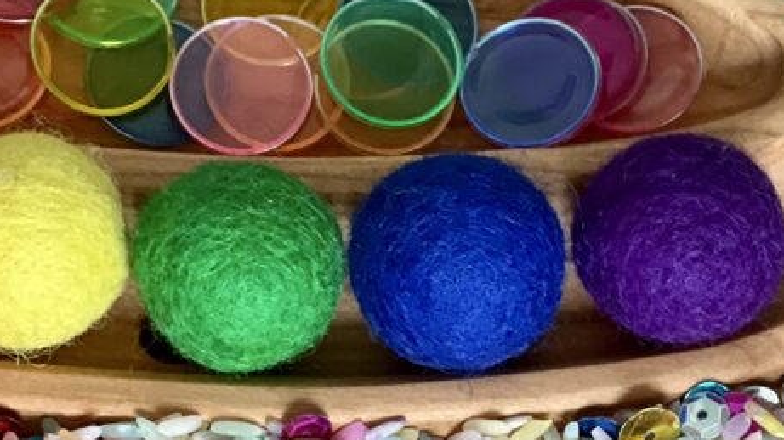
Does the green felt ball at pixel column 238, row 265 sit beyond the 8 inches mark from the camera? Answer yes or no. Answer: yes
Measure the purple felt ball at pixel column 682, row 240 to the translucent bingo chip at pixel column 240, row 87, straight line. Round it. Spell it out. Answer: three inches
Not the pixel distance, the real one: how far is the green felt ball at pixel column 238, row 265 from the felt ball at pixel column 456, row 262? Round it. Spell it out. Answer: one inch
